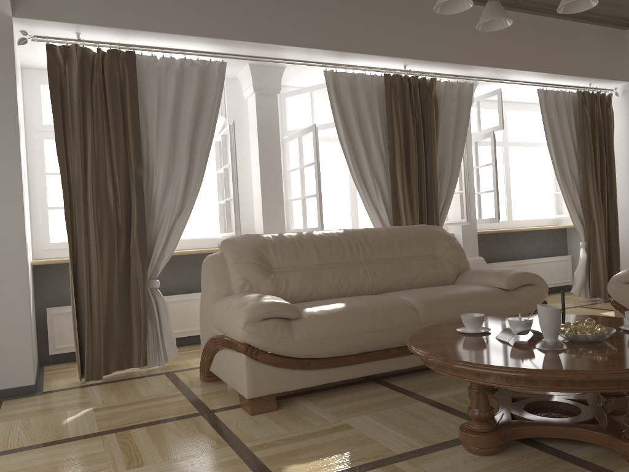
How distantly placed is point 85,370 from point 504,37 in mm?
4501

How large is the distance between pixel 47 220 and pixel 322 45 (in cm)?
255

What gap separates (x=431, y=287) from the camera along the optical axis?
3621 mm

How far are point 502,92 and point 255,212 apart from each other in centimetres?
318

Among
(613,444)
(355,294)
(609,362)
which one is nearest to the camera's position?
(609,362)

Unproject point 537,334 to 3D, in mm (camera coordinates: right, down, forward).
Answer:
(937, 414, 2287)

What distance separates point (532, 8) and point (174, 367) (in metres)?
4.52

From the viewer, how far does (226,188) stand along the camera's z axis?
4557 mm

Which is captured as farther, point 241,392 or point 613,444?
point 241,392

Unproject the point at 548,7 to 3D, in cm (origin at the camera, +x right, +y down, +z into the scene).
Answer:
(222, -216, 515)

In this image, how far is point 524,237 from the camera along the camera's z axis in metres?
6.34

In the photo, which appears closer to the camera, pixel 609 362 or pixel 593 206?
pixel 609 362

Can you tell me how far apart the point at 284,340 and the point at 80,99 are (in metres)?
2.14

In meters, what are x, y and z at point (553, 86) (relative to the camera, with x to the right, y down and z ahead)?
(2.44, -1.52, 5.56)

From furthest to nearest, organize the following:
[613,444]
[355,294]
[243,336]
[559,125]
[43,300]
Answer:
[559,125] → [43,300] → [355,294] → [243,336] → [613,444]

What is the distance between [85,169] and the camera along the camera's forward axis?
3.60 metres

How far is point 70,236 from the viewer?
3.55 meters

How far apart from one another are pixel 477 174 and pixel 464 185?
0.56 metres

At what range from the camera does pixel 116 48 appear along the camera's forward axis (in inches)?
147

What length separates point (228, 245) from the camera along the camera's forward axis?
342cm

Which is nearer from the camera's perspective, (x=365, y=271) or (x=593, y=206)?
(x=365, y=271)

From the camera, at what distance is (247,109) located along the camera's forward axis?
4904mm

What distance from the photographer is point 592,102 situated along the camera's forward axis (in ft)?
18.8
